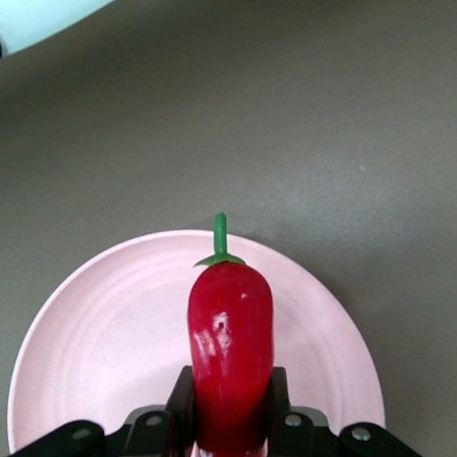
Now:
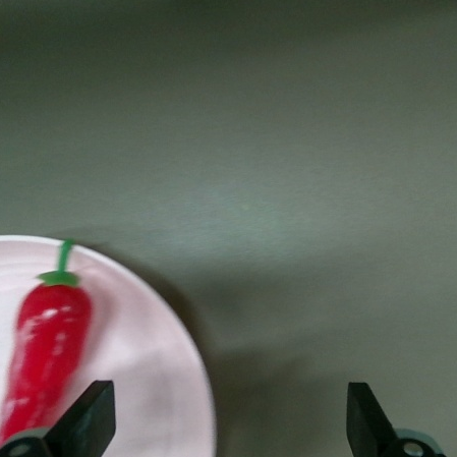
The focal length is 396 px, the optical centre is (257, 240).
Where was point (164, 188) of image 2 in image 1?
[278, 165]
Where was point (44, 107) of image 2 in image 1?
[152, 112]
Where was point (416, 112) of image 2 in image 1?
out of view
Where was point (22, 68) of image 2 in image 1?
[127, 81]
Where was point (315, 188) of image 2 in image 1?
[431, 135]
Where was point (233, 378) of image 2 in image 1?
[382, 341]
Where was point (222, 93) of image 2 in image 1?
[317, 59]
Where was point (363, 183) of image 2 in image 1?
out of view
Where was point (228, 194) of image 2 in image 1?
[343, 159]
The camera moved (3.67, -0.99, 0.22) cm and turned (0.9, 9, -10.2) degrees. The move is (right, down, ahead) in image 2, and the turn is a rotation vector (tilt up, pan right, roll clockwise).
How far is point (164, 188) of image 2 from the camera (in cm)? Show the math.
Match in image 1: (278, 165)
Lens distortion: small
Without the rotation = (278, 165) rotated by (-0.9, -9, 10.2) degrees = (228, 171)
Disparity in x = 228 - 164 = 64 px
Pixels from centre = 228 - 257 = -29 px
Depth = (focal length × move right - pixels from centre × move ahead) / disparity = (396 × 3.67 - (-29) × 0.22) / 64 = (1453.32 - (-6.38)) / 64 = 1459.7 / 64 = 22.8 cm
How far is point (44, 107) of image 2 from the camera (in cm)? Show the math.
Match in image 1: (152, 112)
Lens distortion: small
Without the rotation = (152, 112) rotated by (-0.9, -9, 10.2) degrees = (109, 89)
Disparity in x = 109 - 44 = 65 px
Pixels from centre = 109 - 257 = -148 px
Depth = (focal length × move right - pixels from centre × move ahead) / disparity = (396 × 3.67 - (-148) × 0.22) / 65 = (1453.32 - (-32.56)) / 65 = 1485.88 / 65 = 22.9 cm
